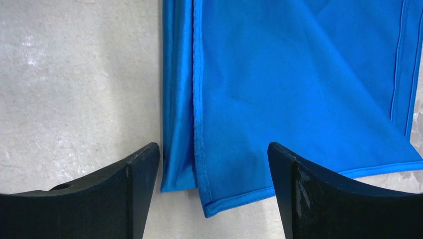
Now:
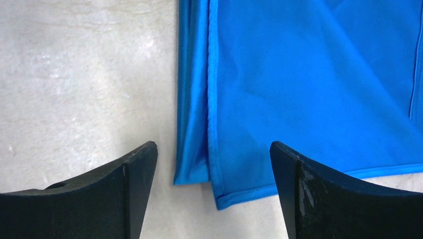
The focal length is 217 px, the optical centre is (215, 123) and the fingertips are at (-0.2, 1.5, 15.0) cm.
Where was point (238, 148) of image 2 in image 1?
[225, 154]
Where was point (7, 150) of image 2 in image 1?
out of view
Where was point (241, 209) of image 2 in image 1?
[228, 215]
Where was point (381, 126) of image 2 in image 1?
[363, 128]
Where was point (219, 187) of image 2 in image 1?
[207, 195]
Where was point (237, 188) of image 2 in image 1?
[224, 195]
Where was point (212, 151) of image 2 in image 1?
[199, 158]
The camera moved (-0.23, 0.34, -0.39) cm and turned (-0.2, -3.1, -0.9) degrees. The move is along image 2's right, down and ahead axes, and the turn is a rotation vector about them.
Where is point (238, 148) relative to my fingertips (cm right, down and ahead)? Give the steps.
Match in image 1: (225, 154)
Lens distortion: small
With the camera's turn undone = (225, 154) rotated by (0.2, 3.1, 0.9) degrees = (236, 154)
Shift in y = 154 - 148 = 6 px, too small to triangulate
Estimated depth ~ 16.3 cm
Right of the camera = (x - centre x) * depth / focal length = (238 - 215) * 16.3 / 217 = 1.7 cm
Down from the camera = (y - centre y) * depth / focal length = (148 - 123) * 16.3 / 217 = 1.9 cm
Offset = (right, down, depth) - fingertips = (1.7, 1.9, 16.3) - (-0.2, 1.5, 15.0) = (1.9, 0.4, 1.3) cm
Between the fingers? maybe
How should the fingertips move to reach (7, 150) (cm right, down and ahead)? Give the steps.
Match in image 1: out of view, so can't triangulate
Estimated depth ~ 13.2 cm
Right of the camera ~ -12.8 cm
Down from the camera ~ 1.7 cm
Offset = (right, down, depth) - fingertips = (-12.8, 1.7, 13.2) - (-0.2, 1.5, 15.0) = (-12.6, 0.2, -1.8) cm
Between the fingers? no
